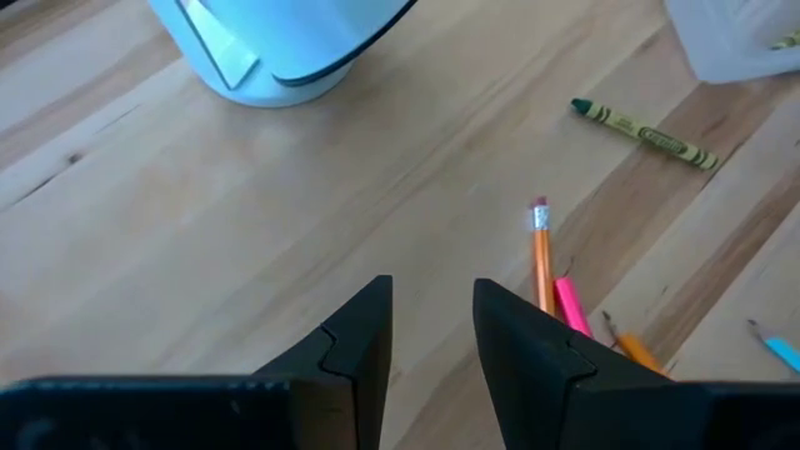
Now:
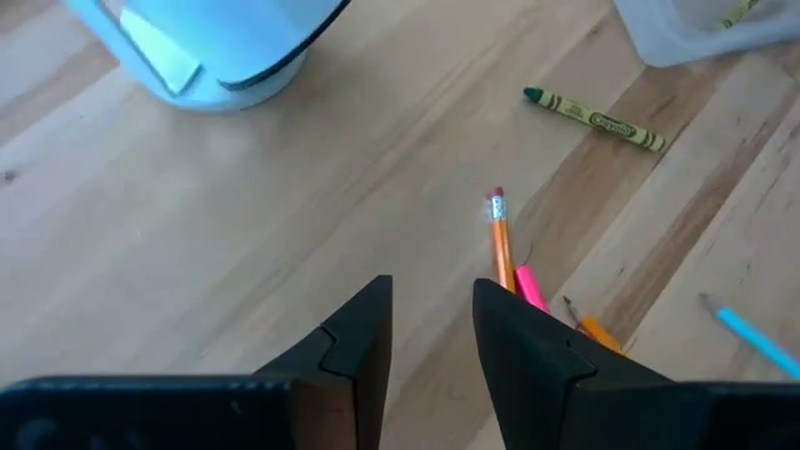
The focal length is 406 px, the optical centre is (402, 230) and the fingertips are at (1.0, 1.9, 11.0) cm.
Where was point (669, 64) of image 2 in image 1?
[724, 81]
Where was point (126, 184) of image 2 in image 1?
[178, 174]
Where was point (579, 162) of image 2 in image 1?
[625, 177]
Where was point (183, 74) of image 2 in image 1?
[240, 68]
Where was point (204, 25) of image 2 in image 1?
[273, 21]
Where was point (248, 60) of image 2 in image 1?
[311, 57]
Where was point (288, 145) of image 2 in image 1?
[334, 143]
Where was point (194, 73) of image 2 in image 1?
[251, 67]
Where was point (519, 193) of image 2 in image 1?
[562, 204]
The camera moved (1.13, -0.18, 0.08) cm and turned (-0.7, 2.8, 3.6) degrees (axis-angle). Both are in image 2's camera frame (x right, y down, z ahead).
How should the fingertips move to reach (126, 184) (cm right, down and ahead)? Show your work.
In image 1: (178, 174)
Lens distortion: small
Without the rotation = (178, 174) rotated by (0.7, -2.8, -3.6) degrees = (148, 182)
Parallax in x = 148 − 126 = 22 px
Pixels from centre = 148 − 402 = -254 px
Depth = (focal length × move right − pixels from centre × move ahead) / parallax = (406 × 1.13 − (-254) × 0.08) / 22 = (458.78 − (-20.32)) / 22 = 479.1 / 22 = 21.8 cm
Right of the camera ≈ -15.0 cm
Down from the camera ≈ -2.5 cm
Offset = (right, down, depth) − fingertips = (-15.0, -2.5, 21.8) − (1.0, 1.9, 11.0) = (-16.0, -4.4, 10.8) cm
If I closed now, would that point be between the fingertips? no
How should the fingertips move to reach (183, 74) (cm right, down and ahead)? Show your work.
In image 1: (240, 68)
Lens distortion: small
Without the rotation = (240, 68) rotated by (0.7, -2.8, -3.6) degrees = (205, 70)
Parallax in x = 205 − 183 = 22 px
Pixels from centre = 205 − 402 = -197 px
Depth = (focal length × move right − pixels from centre × move ahead) / parallax = (406 × 1.13 − (-197) × 0.08) / 22 = (458.78 − (-15.76)) / 22 = 474.54 / 22 = 21.6 cm
Right of the camera ≈ -11.8 cm
Down from the camera ≈ -8.4 cm
Offset = (right, down, depth) − fingertips = (-11.8, -8.4, 21.6) − (1.0, 1.9, 11.0) = (-12.8, -10.3, 10.6) cm
If I closed now, would that point be between the fingertips? no
